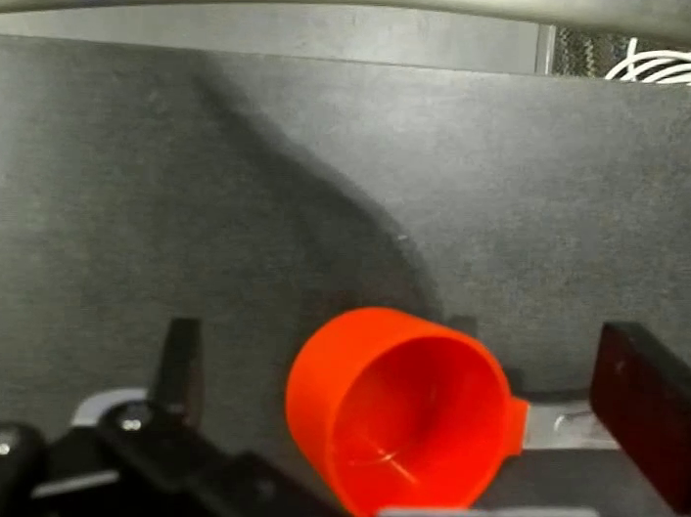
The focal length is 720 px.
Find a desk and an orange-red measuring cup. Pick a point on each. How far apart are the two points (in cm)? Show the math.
Desk: at (34, 208), depth ≈ 21.1 cm
Orange-red measuring cup: at (399, 413), depth ≈ 21.3 cm
Gap in the image plane ≈ 12.3 cm
Depth gap = 21.3 - 21.1 = 0.2 cm
Total distance = √(gap in the image plane² + depth gap²) = √(12.3² + 0.2²) = 12.3 cm
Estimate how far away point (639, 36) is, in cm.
29.5
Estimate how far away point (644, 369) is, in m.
0.140
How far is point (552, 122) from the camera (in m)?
0.210
